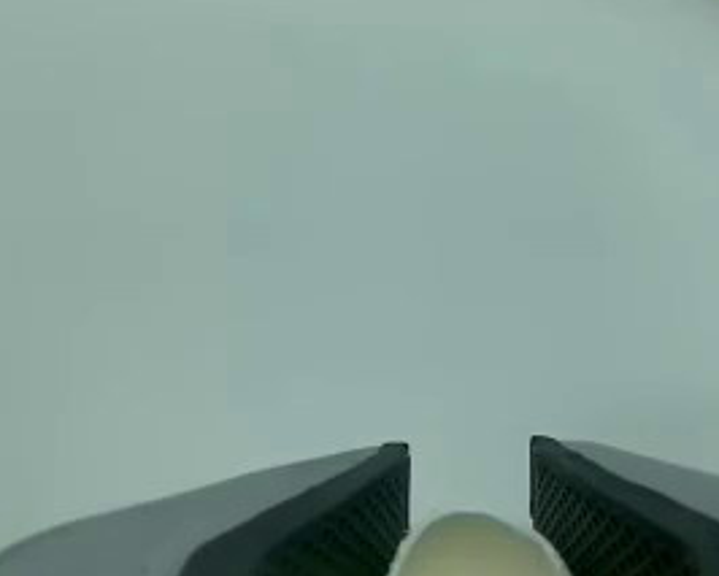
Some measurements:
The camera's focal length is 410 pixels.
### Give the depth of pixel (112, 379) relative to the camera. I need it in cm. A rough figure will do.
About 27 centimeters.

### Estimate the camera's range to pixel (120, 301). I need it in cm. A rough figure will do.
About 28 centimeters from the camera.

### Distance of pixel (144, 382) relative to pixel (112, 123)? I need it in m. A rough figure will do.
Close to 0.23 meters.

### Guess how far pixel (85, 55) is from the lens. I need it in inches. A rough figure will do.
Pixel (85, 55) sits about 14 inches away.

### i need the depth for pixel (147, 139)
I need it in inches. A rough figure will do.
13 inches from the camera.

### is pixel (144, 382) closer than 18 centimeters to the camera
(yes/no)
No.

